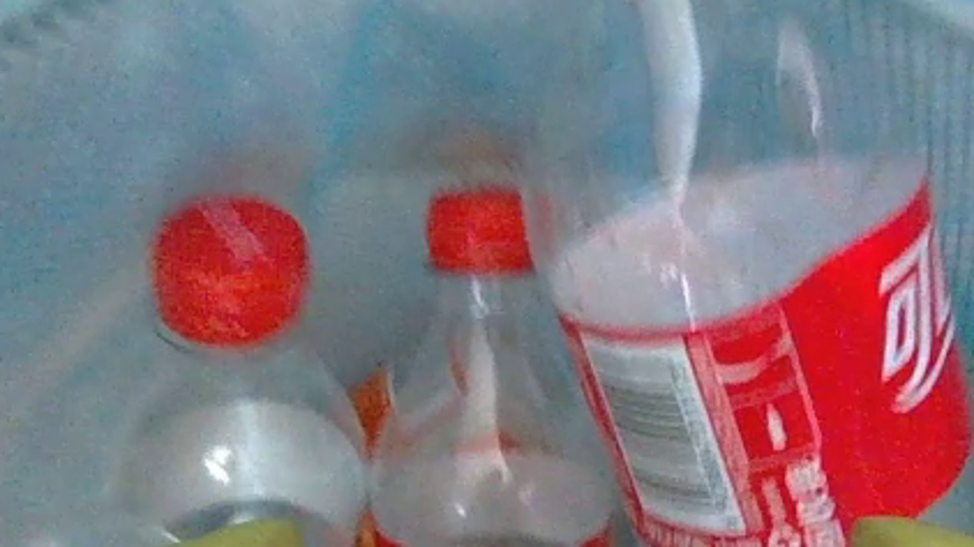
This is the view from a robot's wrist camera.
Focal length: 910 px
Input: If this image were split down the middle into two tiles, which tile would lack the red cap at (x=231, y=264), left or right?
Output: right
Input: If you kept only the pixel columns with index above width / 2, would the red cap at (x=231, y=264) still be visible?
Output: no
